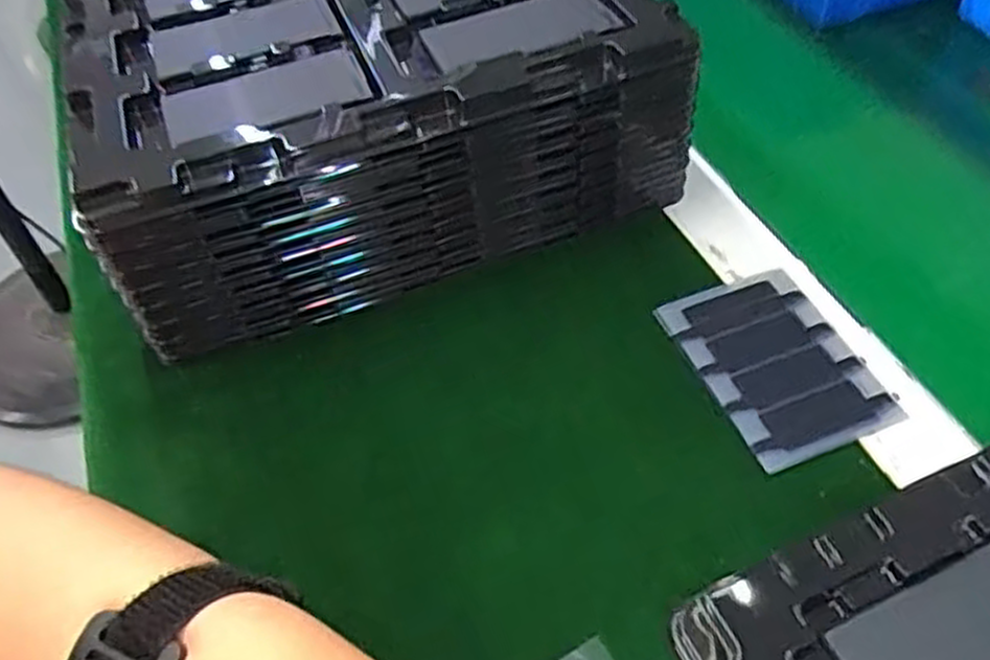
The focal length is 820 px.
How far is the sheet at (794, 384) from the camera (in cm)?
36.5
